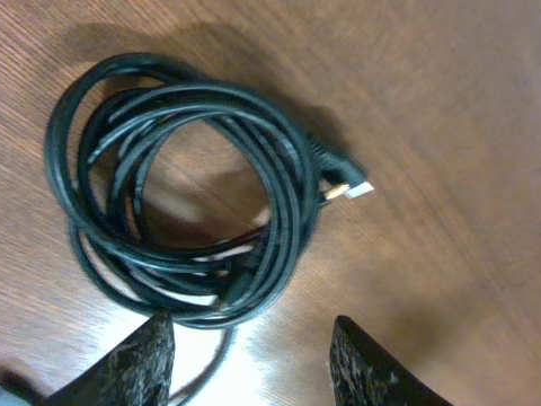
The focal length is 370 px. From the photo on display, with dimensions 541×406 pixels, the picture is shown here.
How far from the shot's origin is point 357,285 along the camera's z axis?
27.2 centimetres

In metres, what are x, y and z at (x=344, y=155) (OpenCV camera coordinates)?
(0.045, -0.030, 0.228)

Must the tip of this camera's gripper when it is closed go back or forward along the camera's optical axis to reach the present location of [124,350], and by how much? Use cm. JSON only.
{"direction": "back", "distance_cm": 2.5}

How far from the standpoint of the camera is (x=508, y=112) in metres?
0.275

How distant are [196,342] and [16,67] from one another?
18.0cm

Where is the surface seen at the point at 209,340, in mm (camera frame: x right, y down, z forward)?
(-40, 89, 237)

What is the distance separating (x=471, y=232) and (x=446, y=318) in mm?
82

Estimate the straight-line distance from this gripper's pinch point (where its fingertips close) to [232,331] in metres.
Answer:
0.157

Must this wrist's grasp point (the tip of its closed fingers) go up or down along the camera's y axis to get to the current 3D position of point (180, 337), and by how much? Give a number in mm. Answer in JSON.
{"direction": "down", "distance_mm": 51}

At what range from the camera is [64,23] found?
0.155 meters

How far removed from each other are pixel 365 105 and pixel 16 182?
193mm

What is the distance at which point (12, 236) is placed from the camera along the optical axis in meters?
0.173

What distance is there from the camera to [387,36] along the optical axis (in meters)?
0.216

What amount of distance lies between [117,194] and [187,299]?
7.6cm

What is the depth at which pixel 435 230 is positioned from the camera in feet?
0.934

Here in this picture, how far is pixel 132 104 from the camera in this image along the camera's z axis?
15.9 centimetres

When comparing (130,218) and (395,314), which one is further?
(395,314)

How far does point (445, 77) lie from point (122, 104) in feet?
0.663

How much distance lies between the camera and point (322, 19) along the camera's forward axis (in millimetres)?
198

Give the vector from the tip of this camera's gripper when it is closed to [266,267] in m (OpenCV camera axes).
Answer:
(0.001, -0.001, 0.091)

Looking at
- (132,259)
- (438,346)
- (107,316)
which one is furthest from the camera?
(438,346)

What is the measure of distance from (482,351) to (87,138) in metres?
0.402

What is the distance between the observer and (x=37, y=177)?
0.557 feet

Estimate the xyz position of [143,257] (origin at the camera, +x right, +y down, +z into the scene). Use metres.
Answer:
(-0.062, 0.027, 0.177)

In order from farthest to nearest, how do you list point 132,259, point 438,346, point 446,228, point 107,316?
1. point 438,346
2. point 446,228
3. point 107,316
4. point 132,259

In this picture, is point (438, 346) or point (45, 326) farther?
point (438, 346)

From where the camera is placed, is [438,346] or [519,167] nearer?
[519,167]
